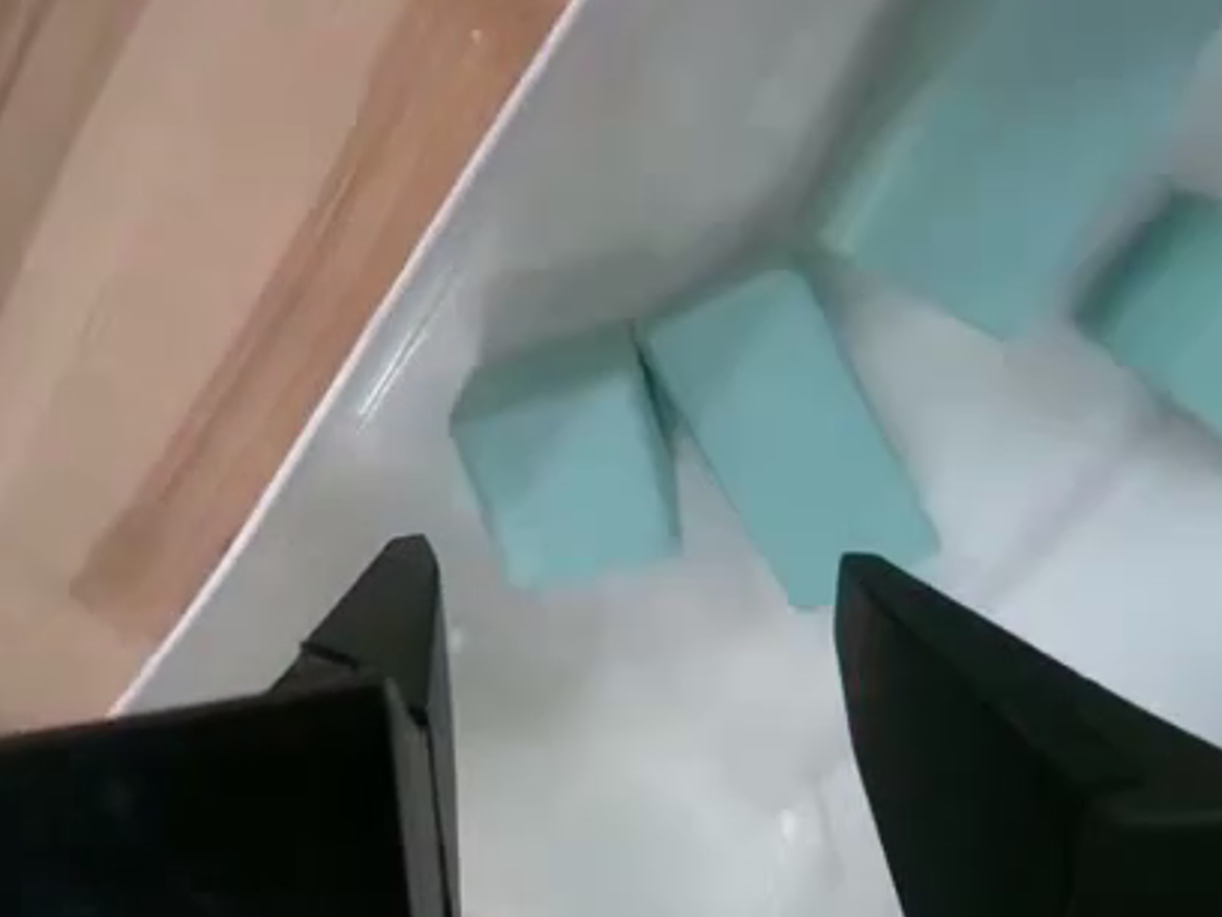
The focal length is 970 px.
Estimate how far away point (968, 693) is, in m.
0.073
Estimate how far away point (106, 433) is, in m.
0.176
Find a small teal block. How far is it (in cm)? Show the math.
Pixel: (759, 391)
Opposite edges: (716, 477), (868, 398)
Apparent size = √((868 - 716)² + (477 - 398)²) = 171 px
True size ≈ 2.9 cm
Depth = focal length · true size / apparent size = 970 · 2.9 / 171 = 16.5 cm
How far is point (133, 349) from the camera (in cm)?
17.0
